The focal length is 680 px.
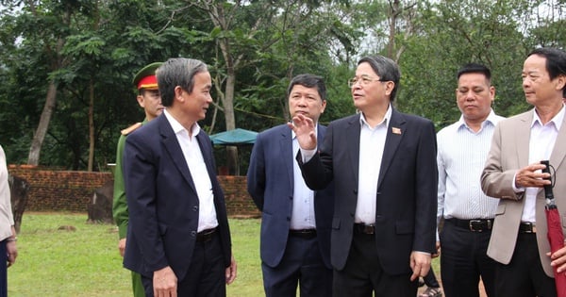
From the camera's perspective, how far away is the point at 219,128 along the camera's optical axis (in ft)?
80.4

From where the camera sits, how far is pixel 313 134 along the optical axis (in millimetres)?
3764

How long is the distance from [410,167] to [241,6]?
55.8ft

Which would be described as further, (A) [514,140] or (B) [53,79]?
(B) [53,79]

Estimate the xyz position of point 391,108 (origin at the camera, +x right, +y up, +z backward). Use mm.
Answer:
(660, 240, -4117)

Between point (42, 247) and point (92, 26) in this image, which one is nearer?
point (42, 247)

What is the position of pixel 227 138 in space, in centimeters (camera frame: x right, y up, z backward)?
(-160, 30, -1966)

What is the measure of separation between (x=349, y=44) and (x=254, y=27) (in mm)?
3161

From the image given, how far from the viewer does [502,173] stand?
3.93 metres

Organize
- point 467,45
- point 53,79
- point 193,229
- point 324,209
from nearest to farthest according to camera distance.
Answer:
1. point 193,229
2. point 324,209
3. point 467,45
4. point 53,79

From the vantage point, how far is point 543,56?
157 inches

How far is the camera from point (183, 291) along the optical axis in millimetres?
3664

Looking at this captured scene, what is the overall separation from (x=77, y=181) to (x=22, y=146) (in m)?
6.43

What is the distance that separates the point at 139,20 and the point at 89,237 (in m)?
9.67

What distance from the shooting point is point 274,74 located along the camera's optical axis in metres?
21.6

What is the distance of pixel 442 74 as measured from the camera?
11.4 metres

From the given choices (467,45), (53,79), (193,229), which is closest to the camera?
(193,229)

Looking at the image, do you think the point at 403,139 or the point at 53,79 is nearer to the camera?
the point at 403,139

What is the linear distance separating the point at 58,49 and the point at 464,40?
14.8 metres

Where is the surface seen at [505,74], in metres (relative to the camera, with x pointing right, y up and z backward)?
(3.52, 1.18, -10.75)

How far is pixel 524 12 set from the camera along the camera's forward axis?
1066 cm

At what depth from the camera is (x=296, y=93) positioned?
15.5 ft

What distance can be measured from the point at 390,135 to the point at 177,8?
17384 millimetres
